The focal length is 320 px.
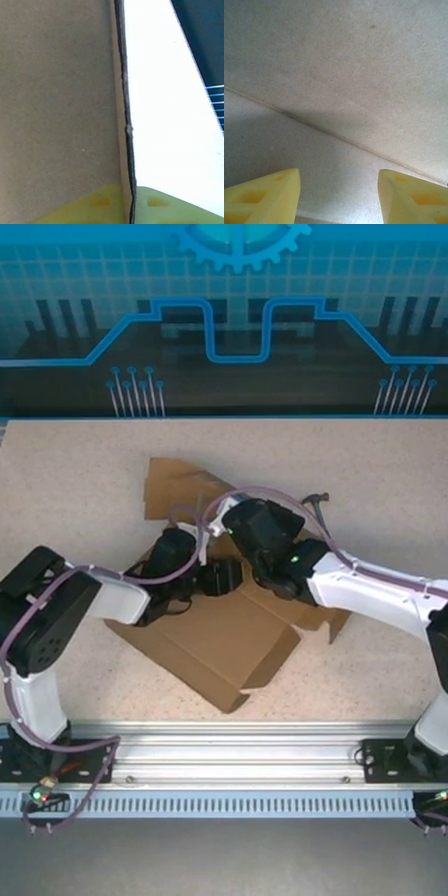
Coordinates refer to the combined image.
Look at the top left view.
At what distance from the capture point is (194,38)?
0.52 metres

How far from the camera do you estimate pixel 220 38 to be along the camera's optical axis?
49.6cm

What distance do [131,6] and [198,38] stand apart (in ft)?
0.57

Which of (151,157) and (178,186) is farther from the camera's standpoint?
(178,186)

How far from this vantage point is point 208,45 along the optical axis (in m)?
0.52

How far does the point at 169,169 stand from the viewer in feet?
1.44

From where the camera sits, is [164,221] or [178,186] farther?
[178,186]

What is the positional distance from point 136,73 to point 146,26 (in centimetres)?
7.2

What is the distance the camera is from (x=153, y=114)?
416mm

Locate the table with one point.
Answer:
[167, 120]

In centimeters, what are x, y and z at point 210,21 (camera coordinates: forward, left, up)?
(48.5, -15.3, 14.0)

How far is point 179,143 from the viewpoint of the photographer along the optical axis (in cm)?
46.6

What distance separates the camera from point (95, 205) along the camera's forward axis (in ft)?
0.26

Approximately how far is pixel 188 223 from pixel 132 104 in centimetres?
31.0

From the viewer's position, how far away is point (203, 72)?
557mm

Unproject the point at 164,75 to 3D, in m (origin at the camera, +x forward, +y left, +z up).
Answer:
(0.442, -0.072, 0.051)

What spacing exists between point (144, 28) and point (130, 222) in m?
0.36
